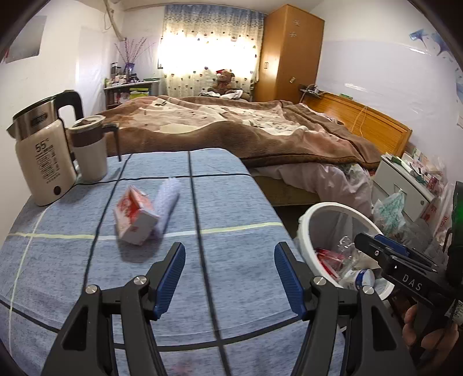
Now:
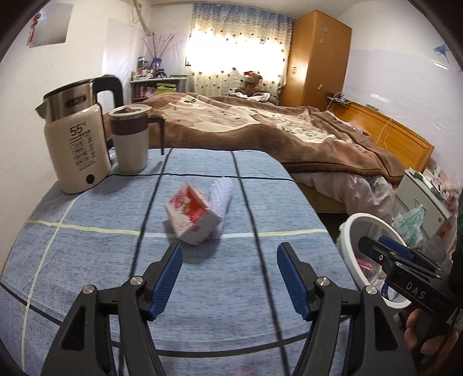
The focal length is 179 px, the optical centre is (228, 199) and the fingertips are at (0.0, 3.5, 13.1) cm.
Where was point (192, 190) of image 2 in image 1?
[133, 193]
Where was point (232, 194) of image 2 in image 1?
[180, 193]
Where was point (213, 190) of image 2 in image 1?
[159, 191]
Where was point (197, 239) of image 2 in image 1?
[139, 239]
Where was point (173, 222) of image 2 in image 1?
[118, 224]
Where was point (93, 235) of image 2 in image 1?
[58, 241]
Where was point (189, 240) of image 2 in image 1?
[132, 241]
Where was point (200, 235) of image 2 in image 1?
[141, 235]
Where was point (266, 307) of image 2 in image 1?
[205, 305]
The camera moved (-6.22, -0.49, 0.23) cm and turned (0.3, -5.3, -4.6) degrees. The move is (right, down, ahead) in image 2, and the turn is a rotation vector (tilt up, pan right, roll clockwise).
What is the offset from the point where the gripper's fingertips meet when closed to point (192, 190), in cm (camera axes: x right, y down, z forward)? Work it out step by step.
In image 1: (133, 193)
Lens distortion: too large to triangulate
Depth by eye ~ 22.8 cm
Right of the camera = (x - centre x) * depth / focal length = (192 - 228) * 22.8 / 179 = -4.6 cm
Down from the camera = (y - centre y) * depth / focal length = (190 - 199) * 22.8 / 179 = -1.1 cm
From the fingertips = (right, down, depth) - fingertips = (-4.6, -1.1, 22.8) - (0.0, 3.5, 13.1) = (-4.6, -4.6, 9.7) cm
Between the fingers? no
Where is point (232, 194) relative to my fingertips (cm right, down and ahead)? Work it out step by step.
In image 1: (180, 193)
Lens distortion: small
Without the rotation = (180, 193) rotated by (-0.3, 5.3, 4.6) degrees = (198, 191)
Disparity in x = 198 - 232 = -34 px
Pixels from centre = 198 - 228 = -30 px
Depth = (focal length * move right - pixels from centre * move ahead) / disparity = (179 * (-6.22) - (-30) * 0.23) / (-34) = (-1113.38 - (-6.9)) / (-34) = -1106.48 / (-34) = 32.5 cm
Right of the camera = (x - centre x) * depth / focal length = (232 - 228) * 32.5 / 179 = 0.7 cm
Down from the camera = (y - centre y) * depth / focal length = (194 - 199) * 32.5 / 179 = -0.9 cm
From the fingertips = (right, down, depth) - fingertips = (0.7, -0.9, 32.5) - (0.0, 3.5, 13.1) = (0.7, -4.4, 19.4) cm
Between the fingers? no
